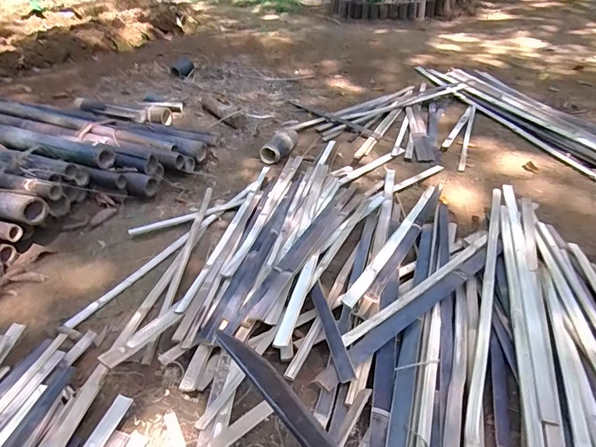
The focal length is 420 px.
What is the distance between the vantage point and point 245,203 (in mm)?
1494

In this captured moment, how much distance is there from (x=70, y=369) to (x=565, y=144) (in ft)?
6.988

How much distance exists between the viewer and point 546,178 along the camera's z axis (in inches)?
67.09

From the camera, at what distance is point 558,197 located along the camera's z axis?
157.7 centimetres

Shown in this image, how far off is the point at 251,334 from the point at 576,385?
0.668 m

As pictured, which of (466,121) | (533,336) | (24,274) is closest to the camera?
(533,336)

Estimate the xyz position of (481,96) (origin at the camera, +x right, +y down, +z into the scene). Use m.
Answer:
(1.055, -0.732, 2.450)

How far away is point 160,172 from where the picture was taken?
5.468 feet

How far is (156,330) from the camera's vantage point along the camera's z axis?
0.955m

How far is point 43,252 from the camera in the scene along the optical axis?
4.273ft

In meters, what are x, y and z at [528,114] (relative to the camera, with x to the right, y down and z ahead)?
(1.190, -0.566, 2.214)

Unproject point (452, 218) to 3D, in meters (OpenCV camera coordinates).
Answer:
(0.516, -0.017, 1.426)

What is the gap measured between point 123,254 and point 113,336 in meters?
0.338

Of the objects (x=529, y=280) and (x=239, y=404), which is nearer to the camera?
(x=239, y=404)

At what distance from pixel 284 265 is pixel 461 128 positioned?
4.718 feet

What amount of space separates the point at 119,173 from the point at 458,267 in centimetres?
120.7

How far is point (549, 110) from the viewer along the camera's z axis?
2.232 m

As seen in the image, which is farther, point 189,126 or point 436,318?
point 189,126

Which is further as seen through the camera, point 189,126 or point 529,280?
point 189,126

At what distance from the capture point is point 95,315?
42.96 inches

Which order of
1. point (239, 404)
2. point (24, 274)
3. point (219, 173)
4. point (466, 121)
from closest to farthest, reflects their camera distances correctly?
point (239, 404), point (24, 274), point (219, 173), point (466, 121)

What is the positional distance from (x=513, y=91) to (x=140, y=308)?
2.399 m

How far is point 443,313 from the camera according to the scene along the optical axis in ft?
3.289
